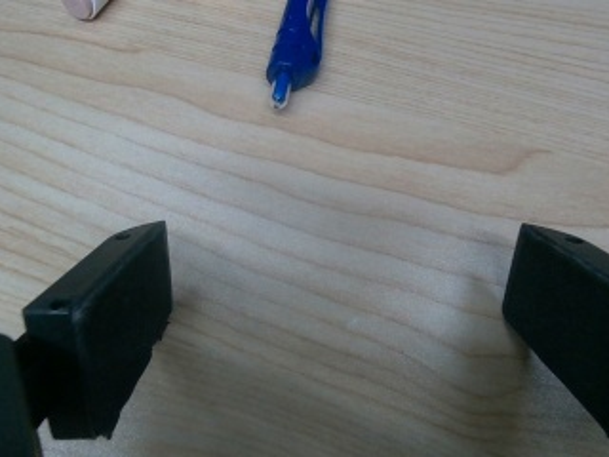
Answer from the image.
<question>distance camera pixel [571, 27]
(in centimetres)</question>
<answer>The depth is 15.0 cm.</answer>
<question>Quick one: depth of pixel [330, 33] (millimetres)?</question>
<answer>I'd estimate 147 mm.</answer>
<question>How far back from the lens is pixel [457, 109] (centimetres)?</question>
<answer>13.2 cm.</answer>
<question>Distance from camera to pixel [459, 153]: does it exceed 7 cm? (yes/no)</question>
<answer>yes</answer>
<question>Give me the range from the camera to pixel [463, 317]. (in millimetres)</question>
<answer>Roughly 109 mm.</answer>
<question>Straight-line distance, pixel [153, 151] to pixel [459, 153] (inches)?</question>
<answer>I'd say 3.6 in.</answer>
